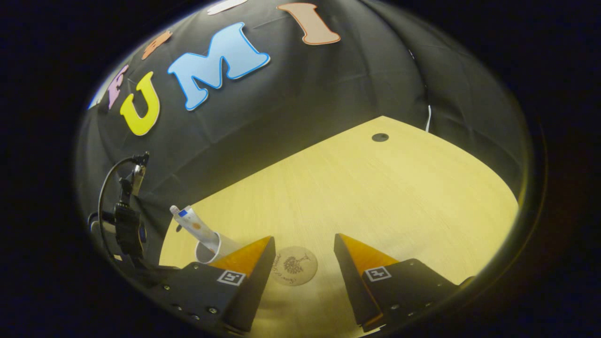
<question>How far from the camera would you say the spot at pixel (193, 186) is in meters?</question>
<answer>Approximately 0.613 m</answer>
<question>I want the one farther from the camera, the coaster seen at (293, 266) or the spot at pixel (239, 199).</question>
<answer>The spot at pixel (239, 199)</answer>
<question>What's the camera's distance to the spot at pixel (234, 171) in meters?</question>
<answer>Approximately 0.576 m</answer>
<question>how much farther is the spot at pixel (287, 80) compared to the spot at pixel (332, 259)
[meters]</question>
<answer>Approximately 0.176 m</answer>
